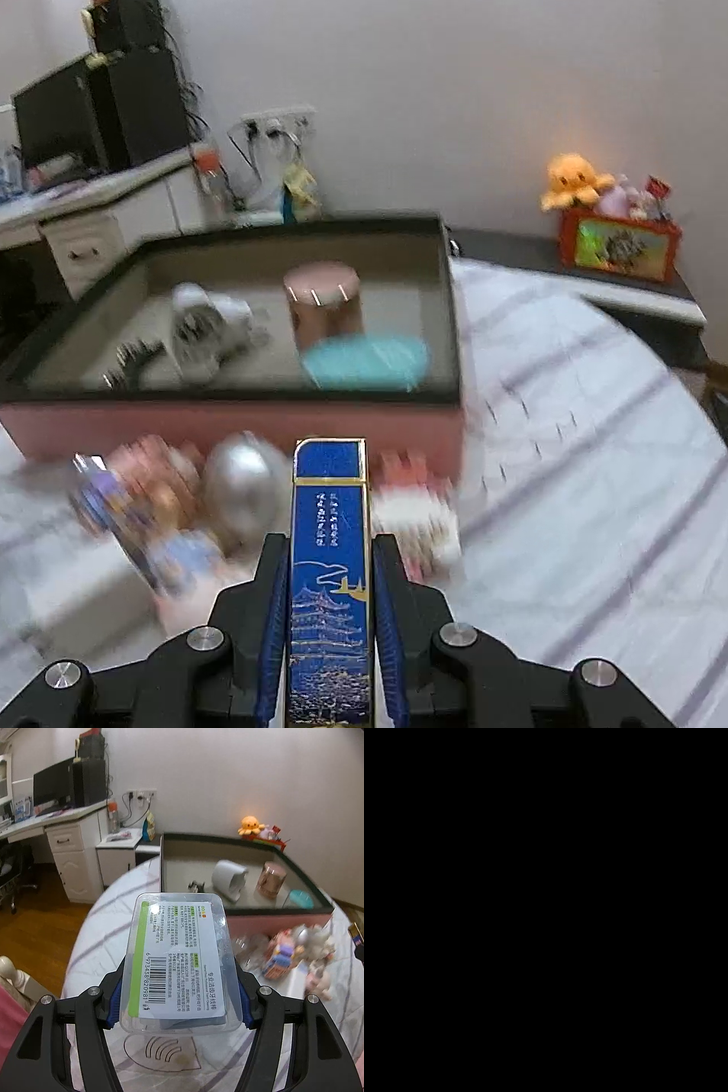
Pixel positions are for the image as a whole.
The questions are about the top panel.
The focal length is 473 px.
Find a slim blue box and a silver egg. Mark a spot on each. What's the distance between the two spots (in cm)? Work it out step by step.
Slim blue box: pixel (331, 580), depth ≈ 9.9 cm
Silver egg: pixel (245, 489), depth ≈ 19.9 cm
Offset across the image ≈ 3.6 cm
Depth offset = 19.9 - 9.9 = 10.0 cm
Distance = sqrt(offset across the image^2 + depth offset^2) = sqrt(3.6^2 + 10.0^2) = 10.6 cm
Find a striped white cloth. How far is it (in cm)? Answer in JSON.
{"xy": [565, 519], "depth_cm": 19.7}
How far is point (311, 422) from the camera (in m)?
0.211
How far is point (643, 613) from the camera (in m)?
0.155
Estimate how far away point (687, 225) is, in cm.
99.3
